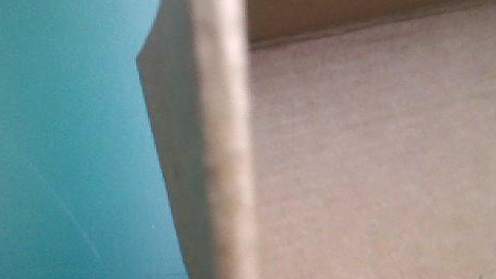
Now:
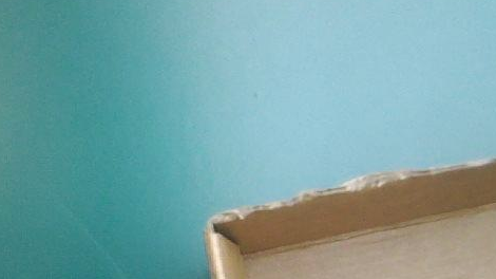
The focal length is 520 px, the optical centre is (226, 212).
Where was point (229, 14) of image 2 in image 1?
[105, 0]
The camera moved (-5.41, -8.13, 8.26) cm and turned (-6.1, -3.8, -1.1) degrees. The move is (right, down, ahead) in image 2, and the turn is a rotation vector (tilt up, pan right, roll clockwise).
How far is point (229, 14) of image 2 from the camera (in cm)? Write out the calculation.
Match in image 1: (105, 0)
Lens distortion: small
Without the rotation = (105, 0) rotated by (6.1, 3.8, 1.1) degrees = (140, -66)
Parallax in x = 140 - 229 = -89 px
Pixels from centre = 140 - 226 = -86 px
Depth = (focal length * move right - pixels from centre * move ahead) / parallax = (520 * (-5.41) - (-86) * 8.26) / (-89) = (-2813.2 - (-710.36)) / (-89) = -2102.84 / (-89) = 23.6 cm
